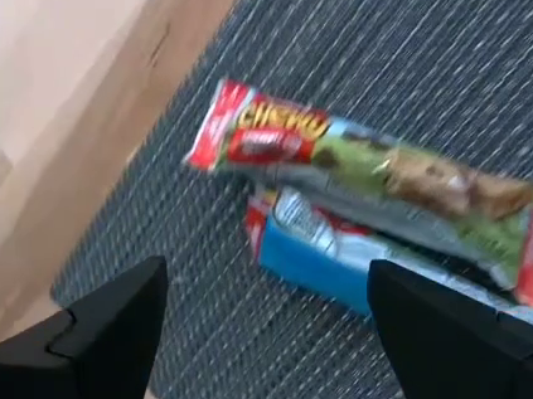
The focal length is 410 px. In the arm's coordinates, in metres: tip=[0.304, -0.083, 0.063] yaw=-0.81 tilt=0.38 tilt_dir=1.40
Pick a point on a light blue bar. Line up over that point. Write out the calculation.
Light blue bar: at (338, 256)
Going straight down, the gripper lands at: (293, 255)
Gap right in the image ≈ 0.016 m
Gap up in the image ≈ 0.000 m
Image right, in the arm's axes = (cos(yaw), sin(yaw)) = (cos(-0.81), sin(-0.81)) = (0.689, -0.724)
Image up, in the arm's axes = (-sin(yaw), cos(yaw)) = (0.724, 0.689)
Move = gap right * image right + gap up * image up = 0.016 * (0.689, -0.724) + 0.000 * (0.724, 0.689) = (0.011, -0.012) m
Goal = tip + move = (0.304, -0.083) + (0.011, -0.012) = (0.315, -0.095) m
Distance to move = sqrt(0.011^2 + (-0.012)^2) = 0.016 m
Lined up to begin with (within 0.02 m)? 0.016 < 0.02, so yes
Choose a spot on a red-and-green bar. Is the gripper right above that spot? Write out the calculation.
Red-and-green bar: at (374, 179)
Going straight down, the gripper lands at: (293, 255)
Gap right in the image ≈ 0.028 m
Gap up in the image ≈ 0.028 m
Image right, in the arm's axes = (cos(yaw), sin(yaw)) = (cos(-0.81), sin(-0.81)) = (0.689, -0.724)
Image up, in the arm's axes = (-sin(yaw), cos(yaw)) = (0.724, 0.689)
Move = gap right * image right + gap up * image up = 0.028 * (0.689, -0.724) + 0.028 * (0.724, 0.689) = (0.040, -0.001) m
Goal = tip + move = (0.304, -0.083) + (0.040, -0.001) = (0.344, -0.084) m
Distance to move = sqrt(0.040^2 + (-0.001)^2) = 0.040 m
Lined up (within 0.02 m)? 0.040 >= 0.02, so no
